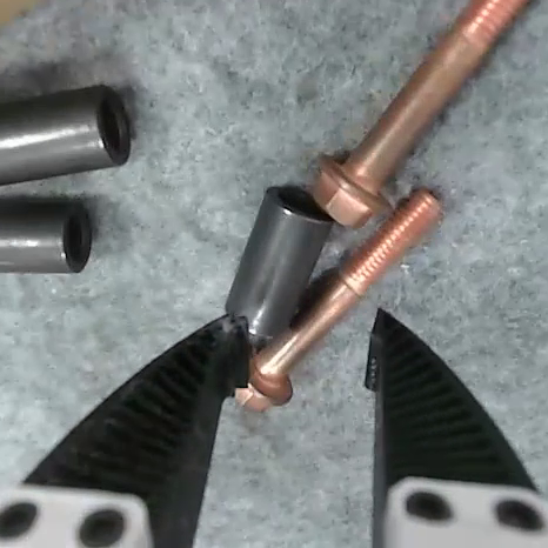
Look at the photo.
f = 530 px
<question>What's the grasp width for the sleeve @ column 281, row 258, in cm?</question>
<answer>1.8 centimeters.</answer>
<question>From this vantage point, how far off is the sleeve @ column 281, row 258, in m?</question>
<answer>0.125 meters.</answer>
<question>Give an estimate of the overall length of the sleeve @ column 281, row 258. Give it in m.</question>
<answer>0.040 meters.</answer>
